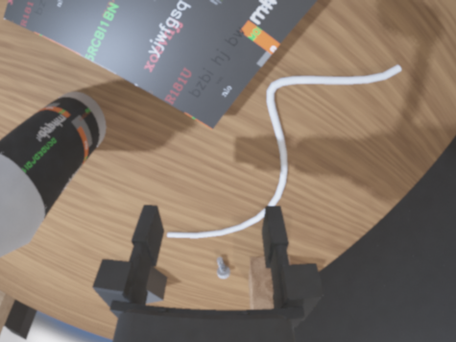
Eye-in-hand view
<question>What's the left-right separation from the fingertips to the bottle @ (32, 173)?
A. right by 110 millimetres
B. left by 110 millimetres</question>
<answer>B</answer>
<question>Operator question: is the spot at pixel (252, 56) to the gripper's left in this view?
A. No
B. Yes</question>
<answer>A</answer>
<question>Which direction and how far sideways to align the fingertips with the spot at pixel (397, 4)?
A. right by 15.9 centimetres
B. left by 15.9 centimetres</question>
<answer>A</answer>
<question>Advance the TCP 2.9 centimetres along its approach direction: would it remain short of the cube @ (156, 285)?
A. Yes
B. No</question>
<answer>A</answer>
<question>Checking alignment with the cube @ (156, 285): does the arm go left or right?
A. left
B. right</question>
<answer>A</answer>
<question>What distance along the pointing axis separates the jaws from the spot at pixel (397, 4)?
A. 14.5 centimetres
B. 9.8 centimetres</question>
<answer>B</answer>
